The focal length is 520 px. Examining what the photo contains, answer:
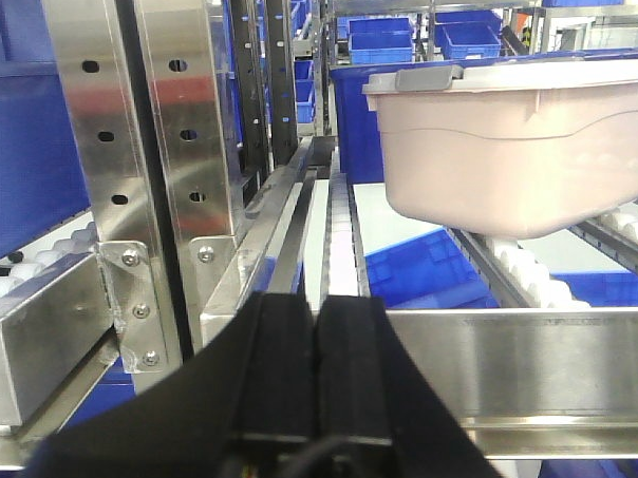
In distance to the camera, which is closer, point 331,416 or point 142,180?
point 331,416

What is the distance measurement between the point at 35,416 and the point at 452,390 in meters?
0.27

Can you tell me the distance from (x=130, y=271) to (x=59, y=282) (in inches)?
2.64

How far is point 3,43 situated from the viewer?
47.2 centimetres

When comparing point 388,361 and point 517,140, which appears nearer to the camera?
point 388,361

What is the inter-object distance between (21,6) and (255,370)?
66.7 cm

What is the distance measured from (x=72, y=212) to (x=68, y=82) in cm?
22.7

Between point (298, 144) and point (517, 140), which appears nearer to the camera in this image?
point (517, 140)

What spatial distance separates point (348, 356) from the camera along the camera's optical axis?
0.284 feet

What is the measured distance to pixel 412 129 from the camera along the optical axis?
486 mm

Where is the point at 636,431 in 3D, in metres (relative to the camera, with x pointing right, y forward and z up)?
(0.179, 0.306, -0.108)

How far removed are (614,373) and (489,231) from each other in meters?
0.20

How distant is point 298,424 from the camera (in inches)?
2.81

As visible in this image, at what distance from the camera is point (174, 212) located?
39.8cm

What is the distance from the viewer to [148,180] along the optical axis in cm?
37.8

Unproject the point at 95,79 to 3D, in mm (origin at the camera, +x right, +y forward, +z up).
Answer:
(-148, 340, 106)

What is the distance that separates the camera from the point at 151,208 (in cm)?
38.6

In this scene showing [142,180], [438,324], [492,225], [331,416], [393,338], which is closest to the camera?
[331,416]

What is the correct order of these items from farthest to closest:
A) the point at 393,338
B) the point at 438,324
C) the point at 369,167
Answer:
1. the point at 369,167
2. the point at 438,324
3. the point at 393,338

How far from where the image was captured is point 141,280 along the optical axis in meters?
0.41

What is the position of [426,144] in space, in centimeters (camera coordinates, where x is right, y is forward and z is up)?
(9.9, 48.2, 8.8)

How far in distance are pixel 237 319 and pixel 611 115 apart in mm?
445

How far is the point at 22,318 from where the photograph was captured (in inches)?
11.92
